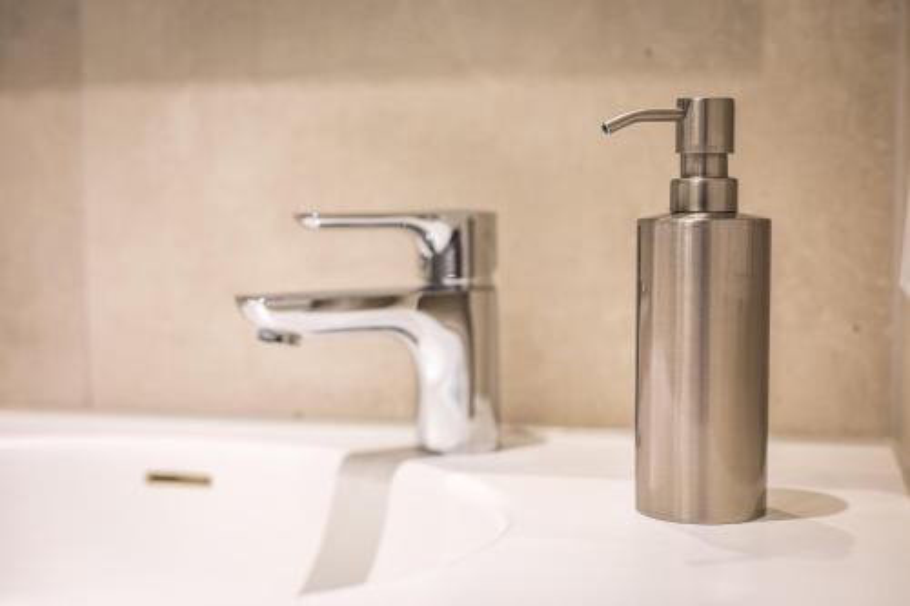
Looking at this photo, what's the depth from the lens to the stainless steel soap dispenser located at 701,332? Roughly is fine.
approximately 741 millimetres
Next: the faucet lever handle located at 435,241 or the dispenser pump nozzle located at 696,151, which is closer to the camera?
the dispenser pump nozzle
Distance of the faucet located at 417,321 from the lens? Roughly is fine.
approximately 885 millimetres
